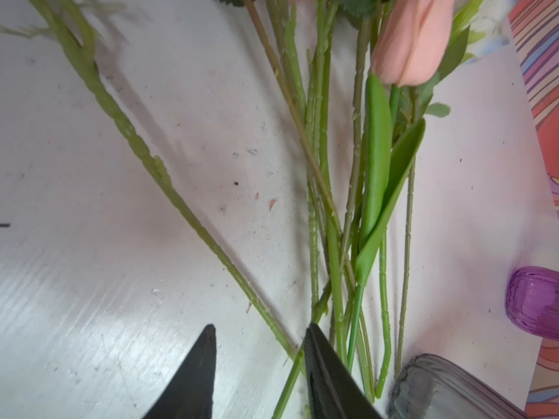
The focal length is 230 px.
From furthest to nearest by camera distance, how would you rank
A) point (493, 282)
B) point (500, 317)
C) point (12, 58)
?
point (500, 317), point (493, 282), point (12, 58)

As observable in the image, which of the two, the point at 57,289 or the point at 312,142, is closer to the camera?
the point at 57,289

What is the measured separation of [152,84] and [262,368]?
0.591 ft

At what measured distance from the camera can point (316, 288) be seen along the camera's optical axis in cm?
18.5

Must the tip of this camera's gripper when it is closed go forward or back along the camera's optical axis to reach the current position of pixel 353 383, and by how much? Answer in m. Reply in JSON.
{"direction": "back", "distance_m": 0.028}

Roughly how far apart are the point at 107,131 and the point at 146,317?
9.1cm

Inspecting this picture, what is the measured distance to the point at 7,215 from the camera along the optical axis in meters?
0.088

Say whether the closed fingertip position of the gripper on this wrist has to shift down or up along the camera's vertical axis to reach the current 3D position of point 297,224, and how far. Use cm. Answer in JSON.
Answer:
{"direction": "up", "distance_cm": 4.0}

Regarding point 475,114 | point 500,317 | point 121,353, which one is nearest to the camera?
point 121,353

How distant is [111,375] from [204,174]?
108 millimetres

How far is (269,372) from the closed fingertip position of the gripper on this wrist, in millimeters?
96

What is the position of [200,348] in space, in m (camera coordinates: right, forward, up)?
(-0.027, 0.078, -0.044)

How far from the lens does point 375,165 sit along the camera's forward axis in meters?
0.140

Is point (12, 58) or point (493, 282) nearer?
point (12, 58)

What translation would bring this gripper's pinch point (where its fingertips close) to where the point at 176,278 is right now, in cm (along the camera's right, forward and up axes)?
(-5.0, 3.4, 1.3)

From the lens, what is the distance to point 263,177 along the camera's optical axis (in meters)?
0.153

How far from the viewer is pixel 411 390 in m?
0.250

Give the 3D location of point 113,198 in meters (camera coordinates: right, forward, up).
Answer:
(-0.081, 0.108, 0.005)

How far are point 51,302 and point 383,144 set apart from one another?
7.11 inches

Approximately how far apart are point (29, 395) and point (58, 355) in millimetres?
17

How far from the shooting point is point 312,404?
78 millimetres

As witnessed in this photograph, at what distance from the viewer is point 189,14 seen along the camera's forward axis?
0.120 metres

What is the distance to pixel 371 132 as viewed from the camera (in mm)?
133

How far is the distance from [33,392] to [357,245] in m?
0.182

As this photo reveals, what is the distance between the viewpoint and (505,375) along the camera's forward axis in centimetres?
47.4

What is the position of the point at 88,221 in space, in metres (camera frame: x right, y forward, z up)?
(-0.090, 0.103, -0.005)

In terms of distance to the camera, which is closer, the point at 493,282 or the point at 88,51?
the point at 88,51
